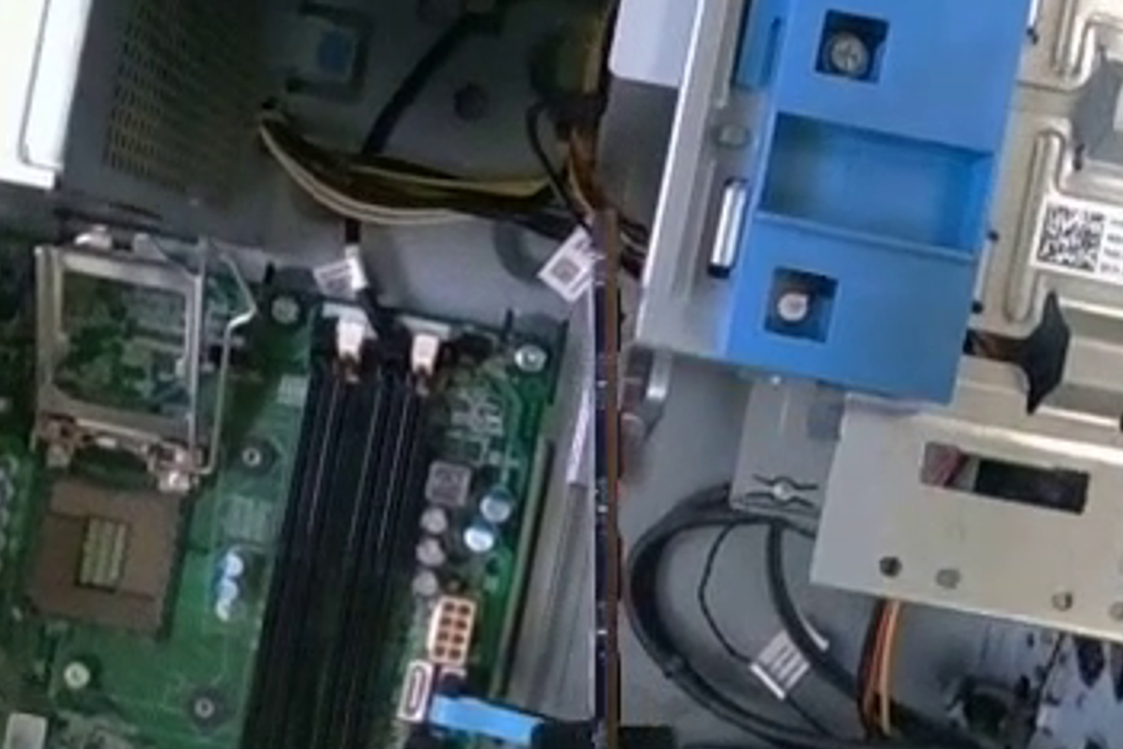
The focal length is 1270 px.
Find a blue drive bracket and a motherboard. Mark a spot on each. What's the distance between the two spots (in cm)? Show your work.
Blue drive bracket: at (884, 52), depth ≈ 20.7 cm
Motherboard: at (129, 552), depth ≈ 36.7 cm
Offset across the image ≈ 20.2 cm
Depth offset = 36.7 - 20.7 = 16.0 cm
Total distance = √(offset across the image² + depth offset²) = √(20.2² + 16.0²) = 25.8 cm
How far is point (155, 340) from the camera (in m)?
0.367
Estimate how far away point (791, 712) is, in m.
0.374
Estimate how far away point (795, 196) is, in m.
0.213
